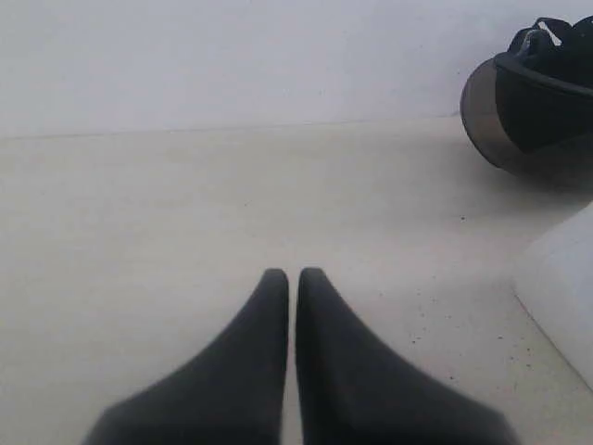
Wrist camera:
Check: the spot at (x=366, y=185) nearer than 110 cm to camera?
yes
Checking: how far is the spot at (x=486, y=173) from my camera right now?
52.8 cm
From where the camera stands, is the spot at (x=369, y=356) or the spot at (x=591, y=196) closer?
the spot at (x=369, y=356)
